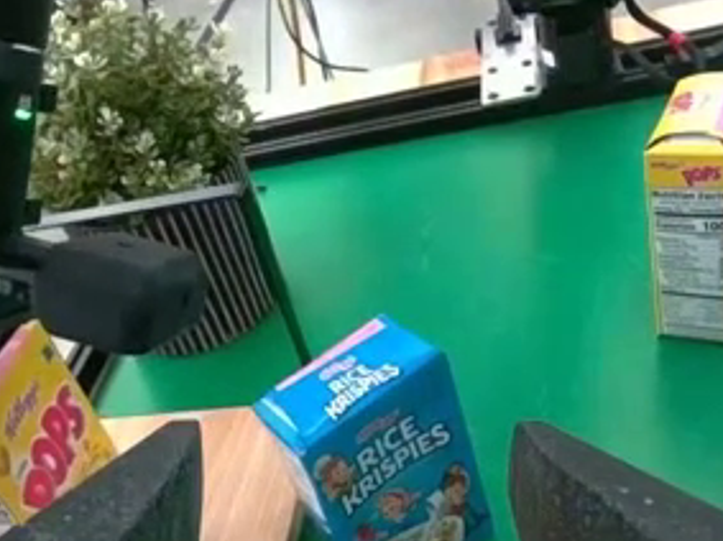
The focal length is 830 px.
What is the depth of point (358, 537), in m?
0.349
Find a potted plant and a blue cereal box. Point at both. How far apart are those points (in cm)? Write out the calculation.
Potted plant: at (141, 133), depth: about 49.0 cm
Blue cereal box: at (364, 417), depth: about 32.2 cm
Offset across the image: about 18.6 cm
Depth offset = 49.0 - 32.2 = 16.8 cm
Straight-line distance = sqrt(offset across the image^2 + depth offset^2) = sqrt(18.6^2 + 16.8^2) = 25.1 cm
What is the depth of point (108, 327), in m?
0.247
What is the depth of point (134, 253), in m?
0.264
